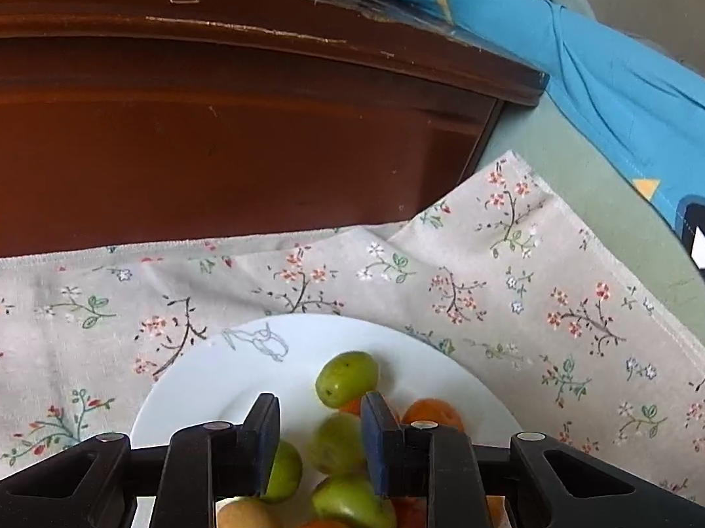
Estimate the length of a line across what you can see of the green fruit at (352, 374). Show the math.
Actual span ≈ 3.2 cm
Edges: (316, 393), (376, 362)
Span in pixels = √((376 − 316)² + (393 − 362)²) = 68 px
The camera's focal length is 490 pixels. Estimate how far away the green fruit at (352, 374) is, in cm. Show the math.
Depth = focal length × actual span ÷ span in pixels = 490 × 3.2 ÷ 68 = 23.1 cm
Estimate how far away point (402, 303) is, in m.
0.32
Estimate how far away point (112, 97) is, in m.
0.20
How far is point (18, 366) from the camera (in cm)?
19.8
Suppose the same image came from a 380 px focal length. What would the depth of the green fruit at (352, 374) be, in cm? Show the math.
Depth = focal length × actual span ÷ span in pixels = 380 × 3.2 ÷ 68 = 17.9 cm
